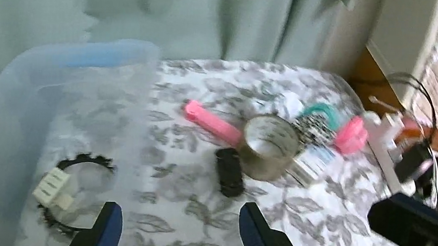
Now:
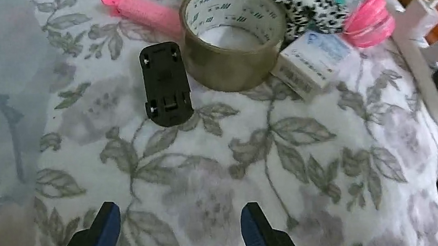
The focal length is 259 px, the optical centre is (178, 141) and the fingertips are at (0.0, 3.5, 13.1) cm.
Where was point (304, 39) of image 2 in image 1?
[308, 151]
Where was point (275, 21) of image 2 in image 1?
[292, 139]
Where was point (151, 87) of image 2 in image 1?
[221, 174]
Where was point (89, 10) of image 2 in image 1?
[170, 112]
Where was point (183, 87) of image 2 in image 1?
[238, 176]
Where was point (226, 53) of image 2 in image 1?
[262, 157]
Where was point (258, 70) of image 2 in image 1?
[279, 169]
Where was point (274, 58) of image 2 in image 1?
[289, 162]
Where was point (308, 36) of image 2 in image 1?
[311, 149]
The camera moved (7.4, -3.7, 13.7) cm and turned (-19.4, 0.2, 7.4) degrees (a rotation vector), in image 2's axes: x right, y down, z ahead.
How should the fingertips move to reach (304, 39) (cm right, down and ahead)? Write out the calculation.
Same point in image 1: (308, 151)
Lens distortion: too large to triangulate
Depth by eye ≈ 19.3 cm
Right of the camera ≈ 10.9 cm
Down from the camera ≈ -8.8 cm
Offset = (right, down, depth) - fingertips = (10.9, -8.8, 19.3) - (0.0, 3.5, 13.1) = (10.9, -12.3, 6.2) cm
If I closed now, would that point be between the fingertips? no
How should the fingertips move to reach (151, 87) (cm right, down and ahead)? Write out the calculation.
Same point in image 1: (221, 174)
Lens distortion: small
Without the rotation = (221, 174) rotated by (19.4, -0.2, -7.4) degrees = (219, 80)
Disparity in x = 219 - 151 = 68 px
Pixels from centre = 219 - 178 = 41 px
Depth = (focal length * move right - pixels from centre * move ahead) / disparity = (259 * 7.4 - 41 * 13.7) / 68 = (1916.6 - 561.7) / 68 = 1354.9 / 68 = 19.9 cm
Right of the camera = (x - centre x) * depth / focal length = (151 - 178) * 19.9 / 259 = -2.1 cm
Down from the camera = (y - centre y) * depth / focal length = (87 - 141) * 19.9 / 259 = -4.1 cm
Offset = (right, down, depth) - fingertips = (-2.1, -4.1, 19.9) - (0.0, 3.5, 13.1) = (-2.1, -7.6, 6.8) cm
If I closed now, would that point be between the fingertips? no
